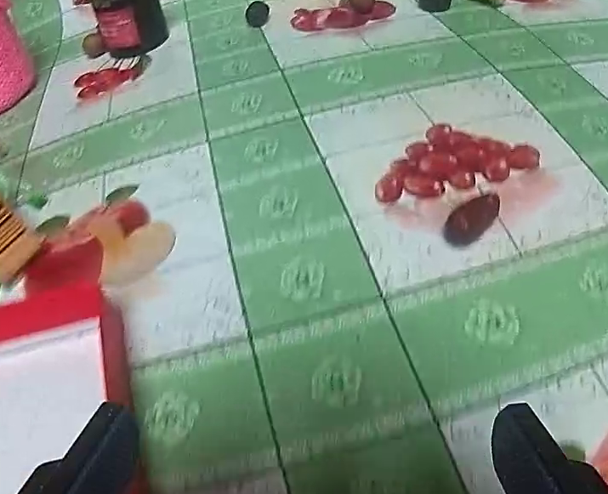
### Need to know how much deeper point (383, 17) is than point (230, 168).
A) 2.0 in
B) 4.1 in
B) 4.1 in

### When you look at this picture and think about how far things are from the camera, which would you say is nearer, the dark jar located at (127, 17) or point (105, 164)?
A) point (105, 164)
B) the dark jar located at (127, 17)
A) point (105, 164)

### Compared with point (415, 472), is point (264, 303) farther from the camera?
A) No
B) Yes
B) Yes

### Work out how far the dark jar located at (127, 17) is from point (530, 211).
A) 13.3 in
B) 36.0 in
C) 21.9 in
A) 13.3 in

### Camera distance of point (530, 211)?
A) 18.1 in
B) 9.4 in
B) 9.4 in

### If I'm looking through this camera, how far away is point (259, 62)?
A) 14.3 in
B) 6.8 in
A) 14.3 in

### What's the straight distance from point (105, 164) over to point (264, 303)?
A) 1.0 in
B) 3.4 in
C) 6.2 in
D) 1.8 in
C) 6.2 in

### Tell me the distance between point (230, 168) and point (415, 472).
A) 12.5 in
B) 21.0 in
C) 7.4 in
C) 7.4 in

